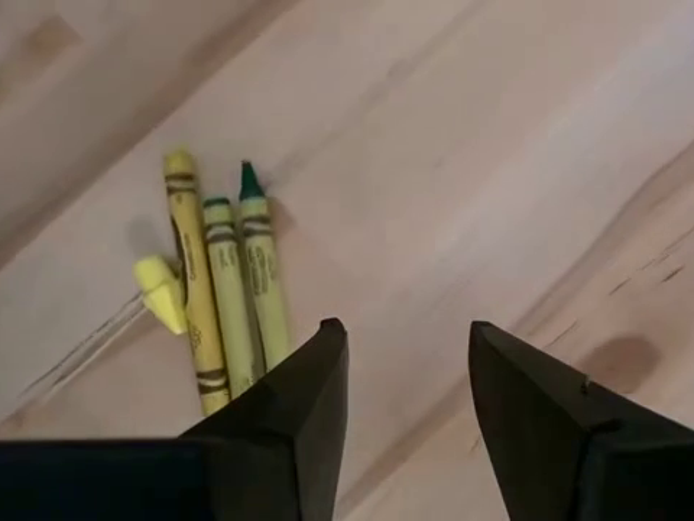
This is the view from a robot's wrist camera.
- Seen from the camera, which is farther off, the surface at <579, 306> or the surface at <159, 107>?
- The surface at <159, 107>
- Seen from the camera, which is farther off, the surface at <636, 175> or the surface at <136, 48>?
- The surface at <136, 48>
- camera to the surface at <414, 52> distance pls
In millimeters, please. Roughly is fine.
- About 151 millimeters
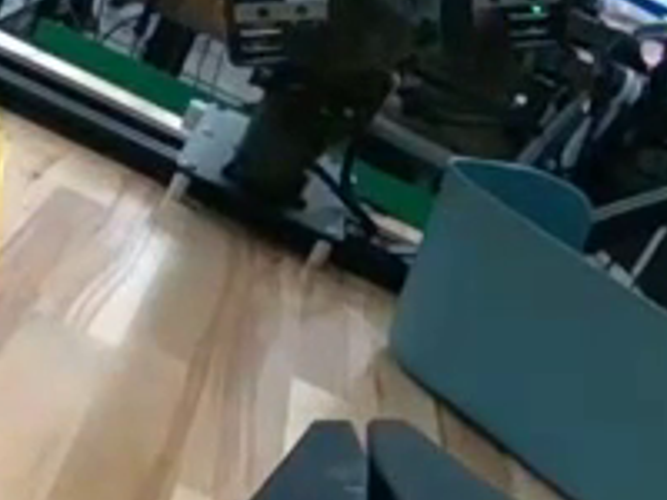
- Seen from the camera, which is farther off, the surface at <121, 71> or the surface at <265, 361>?
- The surface at <121, 71>
- Seen from the camera, which is farther off, the surface at <498, 298> or the surface at <55, 131>?
- The surface at <55, 131>
- camera to the surface at <625, 141> distance pls
In millimeters, please. Roughly is fine.
- About 2033 millimeters
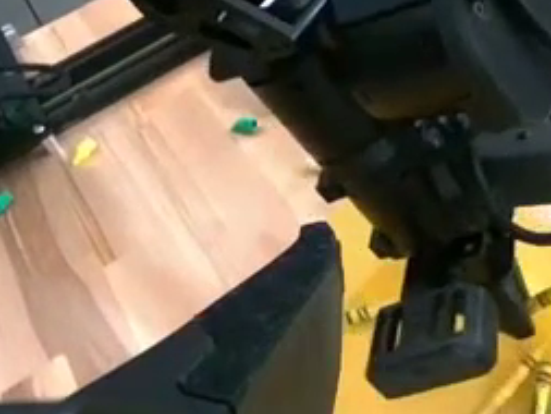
- Seen from the camera, which is farther off, the surface at <414, 40> or the surface at <75, 275>?
- The surface at <75, 275>
- Seen from the camera, which is farther off, the surface at <447, 142> or the surface at <506, 397>?
- The surface at <506, 397>
- camera to the surface at <406, 88> distance pls
In millimeters, please. Roughly is fine.
- About 240 millimeters
